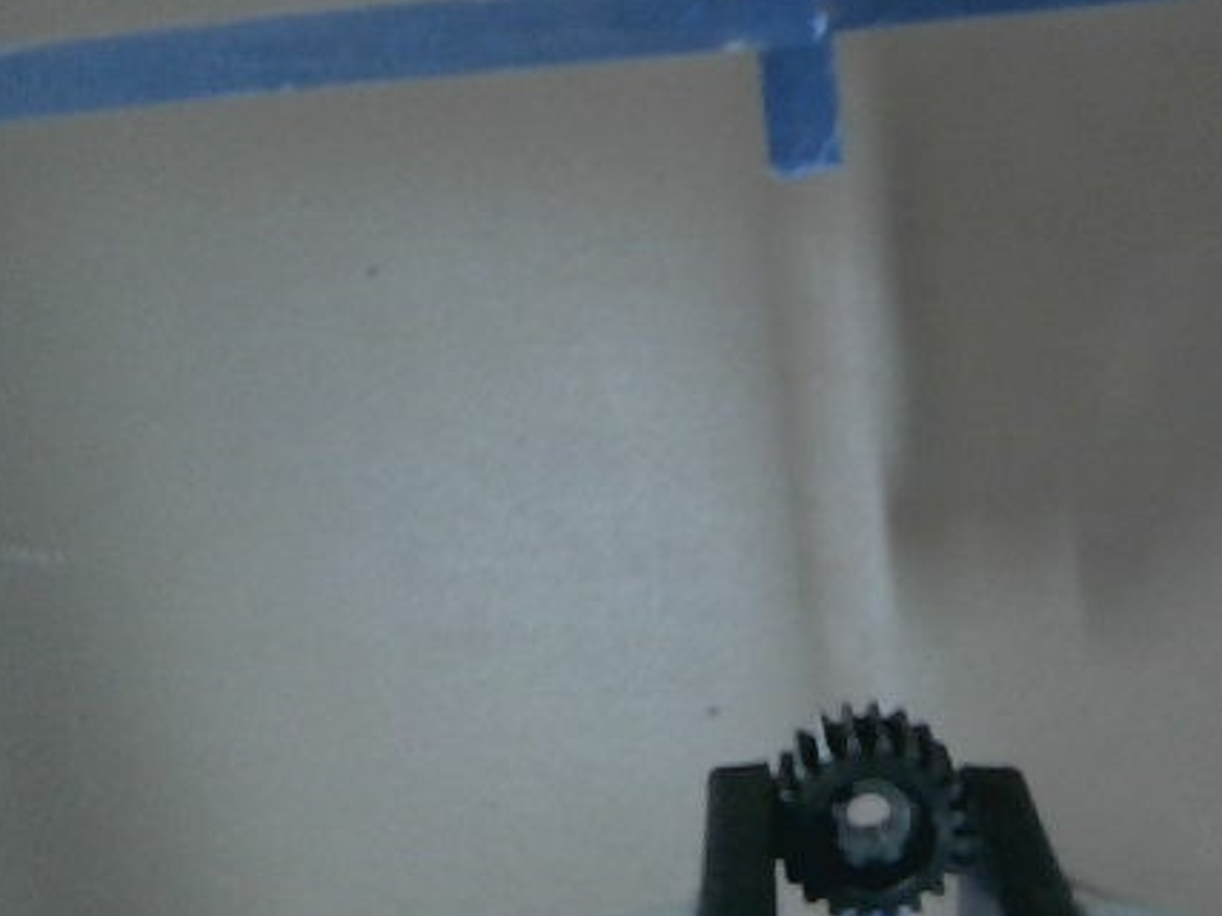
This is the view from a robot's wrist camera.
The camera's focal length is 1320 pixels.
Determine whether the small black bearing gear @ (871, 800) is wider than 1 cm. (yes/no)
Yes
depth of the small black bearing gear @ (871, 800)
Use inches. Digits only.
5.8
